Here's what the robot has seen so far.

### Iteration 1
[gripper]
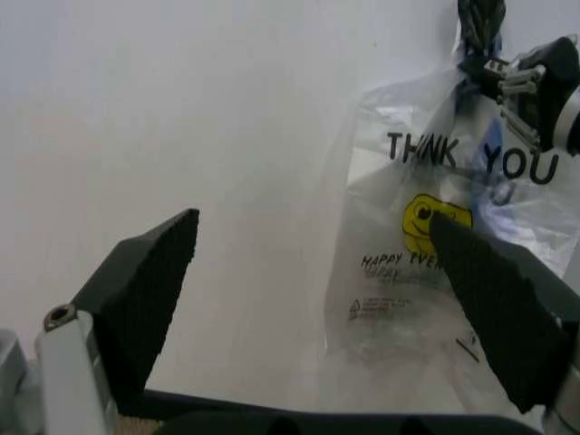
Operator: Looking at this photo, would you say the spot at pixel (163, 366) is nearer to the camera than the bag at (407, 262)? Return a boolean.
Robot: false
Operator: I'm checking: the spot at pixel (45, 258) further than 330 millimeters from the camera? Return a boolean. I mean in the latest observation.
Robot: true

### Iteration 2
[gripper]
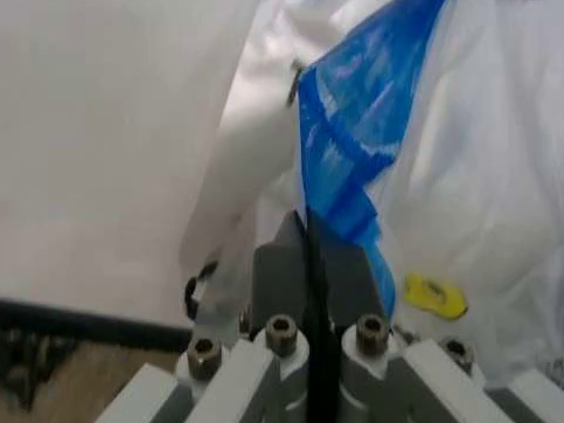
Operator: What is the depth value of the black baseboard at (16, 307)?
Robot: The black baseboard at (16, 307) appears at a camera distance of 497 millimeters.
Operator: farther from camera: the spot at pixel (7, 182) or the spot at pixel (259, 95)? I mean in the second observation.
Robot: Comparing the spot at pixel (259, 95) and the spot at pixel (7, 182), the more distant object is the spot at pixel (7, 182).
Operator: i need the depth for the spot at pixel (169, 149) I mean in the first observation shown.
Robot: The spot at pixel (169, 149) sits 450 millimeters from the camera.

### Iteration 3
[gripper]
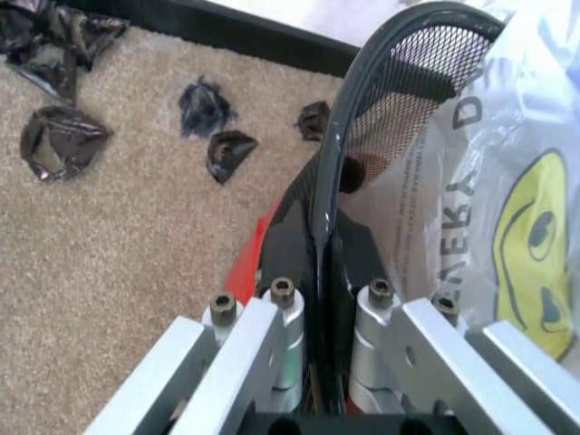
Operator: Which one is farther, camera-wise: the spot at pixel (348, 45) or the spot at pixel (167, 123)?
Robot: Of the pair the spot at pixel (348, 45) and the spot at pixel (167, 123), the one farther out is the spot at pixel (348, 45).
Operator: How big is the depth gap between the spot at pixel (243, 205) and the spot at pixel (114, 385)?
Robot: From the camera, the spot at pixel (243, 205) is more distant than the spot at pixel (114, 385) by 88 millimeters.
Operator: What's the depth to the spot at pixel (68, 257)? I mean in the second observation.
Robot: The range from the camera to the spot at pixel (68, 257) is 468 millimeters.
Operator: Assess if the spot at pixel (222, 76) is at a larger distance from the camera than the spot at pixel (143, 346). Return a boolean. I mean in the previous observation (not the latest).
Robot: false
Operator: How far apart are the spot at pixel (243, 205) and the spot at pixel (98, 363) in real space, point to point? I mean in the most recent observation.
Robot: As the crow flies, the spot at pixel (243, 205) to the spot at pixel (98, 363) is 192 millimeters.
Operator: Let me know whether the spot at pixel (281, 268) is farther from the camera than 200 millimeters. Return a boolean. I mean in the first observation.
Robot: true
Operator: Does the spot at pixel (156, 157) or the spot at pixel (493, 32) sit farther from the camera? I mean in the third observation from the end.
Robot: Of the spot at pixel (156, 157) and the spot at pixel (493, 32), the camera is farther from the spot at pixel (156, 157).
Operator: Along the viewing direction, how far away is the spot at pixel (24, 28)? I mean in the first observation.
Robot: The spot at pixel (24, 28) appears at a camera distance of 416 millimeters.
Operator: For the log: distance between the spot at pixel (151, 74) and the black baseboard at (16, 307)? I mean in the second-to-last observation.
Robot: The straight-line distance between the spot at pixel (151, 74) and the black baseboard at (16, 307) is 334 millimeters.
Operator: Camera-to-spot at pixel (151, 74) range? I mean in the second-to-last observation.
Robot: The spot at pixel (151, 74) is at a depth of 366 millimeters.
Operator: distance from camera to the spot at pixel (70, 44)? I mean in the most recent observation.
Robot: From where the picture was taken, the spot at pixel (70, 44) is about 317 millimeters away.
